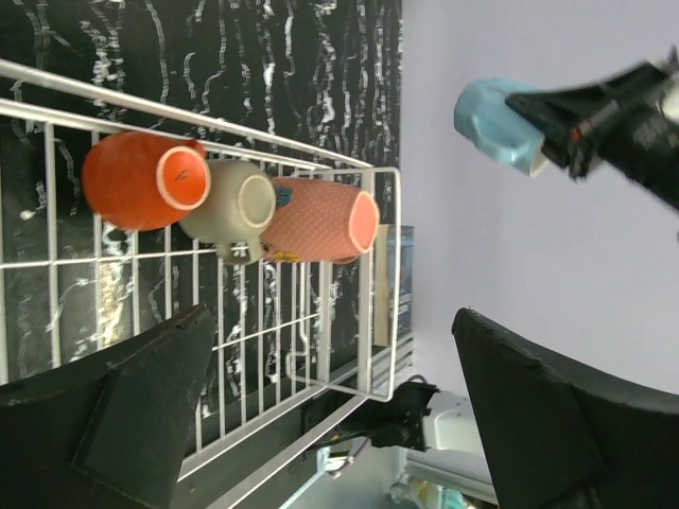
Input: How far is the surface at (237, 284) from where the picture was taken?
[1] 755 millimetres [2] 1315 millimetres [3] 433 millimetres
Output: [3]
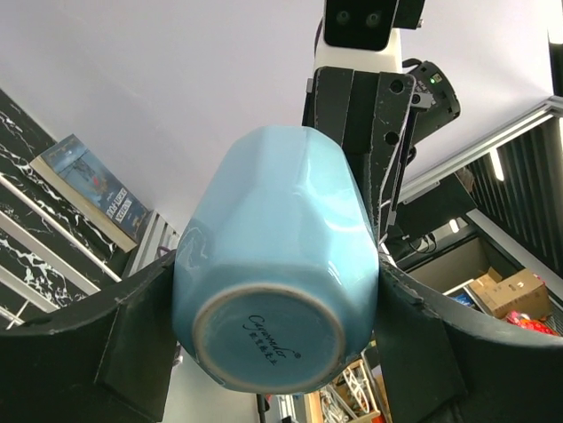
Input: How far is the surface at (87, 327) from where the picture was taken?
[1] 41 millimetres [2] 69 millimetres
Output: [2]
